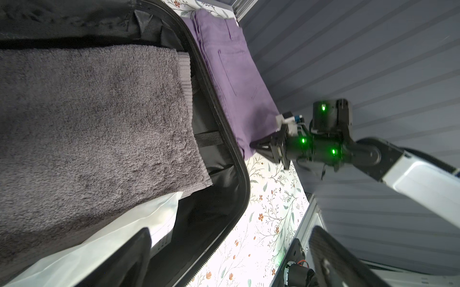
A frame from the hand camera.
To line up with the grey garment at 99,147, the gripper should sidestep left.
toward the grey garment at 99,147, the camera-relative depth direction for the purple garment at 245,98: closer
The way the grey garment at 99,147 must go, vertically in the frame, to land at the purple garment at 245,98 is up.
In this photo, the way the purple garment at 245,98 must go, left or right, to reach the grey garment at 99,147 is left.
